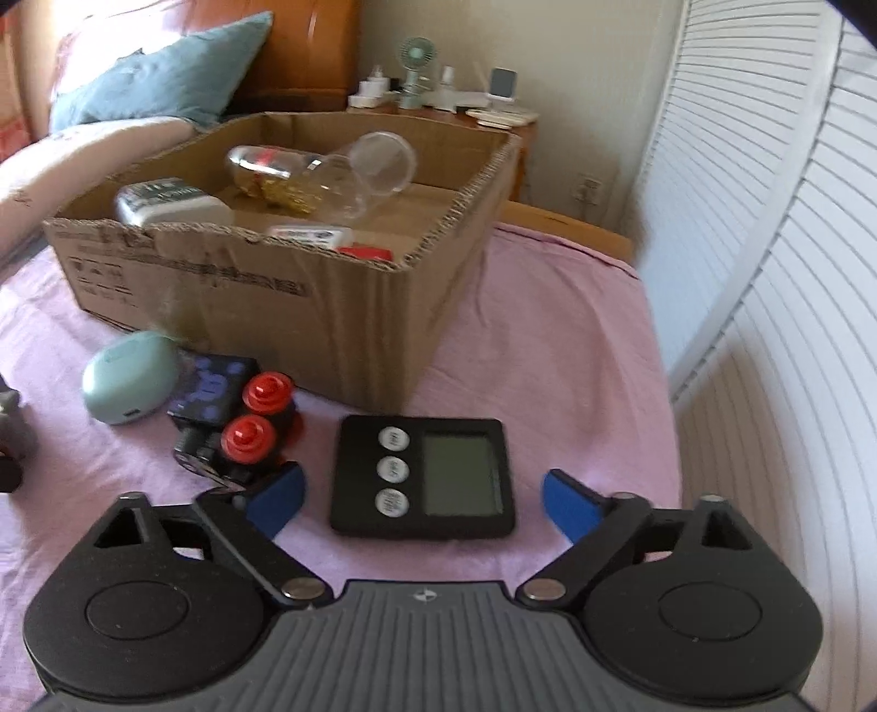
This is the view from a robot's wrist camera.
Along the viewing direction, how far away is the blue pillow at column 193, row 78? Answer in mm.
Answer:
approx. 702 mm
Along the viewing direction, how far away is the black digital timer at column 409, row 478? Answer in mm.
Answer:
approx. 151 mm
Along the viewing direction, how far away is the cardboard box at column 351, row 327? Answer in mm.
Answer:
approx. 140 mm
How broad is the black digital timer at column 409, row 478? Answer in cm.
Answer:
approx. 6.7 cm
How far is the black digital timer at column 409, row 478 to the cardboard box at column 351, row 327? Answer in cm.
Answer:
approx. 6.0 cm
